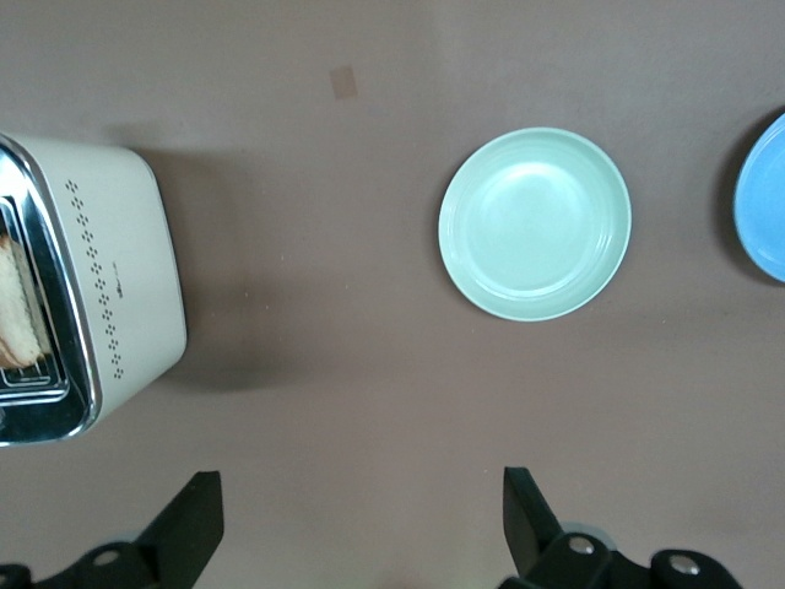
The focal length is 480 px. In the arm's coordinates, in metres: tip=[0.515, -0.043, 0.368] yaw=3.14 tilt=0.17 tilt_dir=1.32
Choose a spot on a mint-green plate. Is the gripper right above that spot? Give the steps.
Mint-green plate: pixel (535, 220)
Spot straight below the gripper: (400, 271)
Offset right in the picture: about 0.146 m
Offset up in the picture: about 0.054 m
Picture right, in the arm's axes = (cos(yaw), sin(yaw)) = (cos(3.14), sin(3.14)) = (-1.000, 0.002)
Picture up, in the arm's axes = (-sin(yaw), cos(yaw)) = (-0.002, -1.000)
Move = offset right * picture right + offset up * picture up = 0.146 * (-1.000, 0.002) + 0.054 * (-0.002, -1.000) = (-0.146, -0.054) m
Target = tip + move = (0.515, -0.043) + (-0.146, -0.054) = (0.369, -0.097) m
Length of the move = sqrt((-0.146)^2 + (-0.054)^2) = 0.156 m
Lined up (within 0.02 m)? 0.156 >= 0.02, so no
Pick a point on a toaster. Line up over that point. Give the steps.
Toaster: pixel (82, 215)
Spot straight below the gripper: (400, 271)
Offset right in the picture: about -0.249 m
Offset up in the picture: about 0.079 m
Picture right, in the arm's axes = (cos(yaw), sin(yaw)) = (cos(3.14), sin(3.14)) = (-1.000, 0.002)
Picture up, in the arm's axes = (-sin(yaw), cos(yaw)) = (-0.002, -1.000)
Move = offset right * picture right + offset up * picture up = -0.249 * (-1.000, 0.002) + 0.079 * (-0.002, -1.000) = (0.249, -0.079) m
Target = tip + move = (0.515, -0.043) + (0.249, -0.079) = (0.764, -0.122) m
Length of the move = sqrt(0.249^2 + (-0.079)^2) = 0.261 m
Lined up before the move (within 0.02 m)? 0.261 >= 0.02, so no
